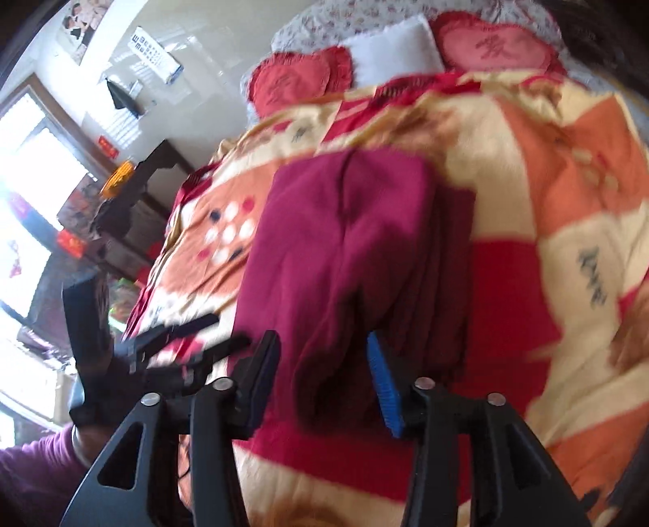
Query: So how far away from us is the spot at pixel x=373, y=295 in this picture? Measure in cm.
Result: Around 14.0cm
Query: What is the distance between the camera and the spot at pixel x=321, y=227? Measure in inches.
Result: Around 7.8in
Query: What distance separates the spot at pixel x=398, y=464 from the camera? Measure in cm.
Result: Around 13.5cm
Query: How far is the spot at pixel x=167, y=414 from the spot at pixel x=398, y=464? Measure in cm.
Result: Around 15.8cm
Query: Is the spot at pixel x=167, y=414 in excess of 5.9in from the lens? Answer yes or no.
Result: No
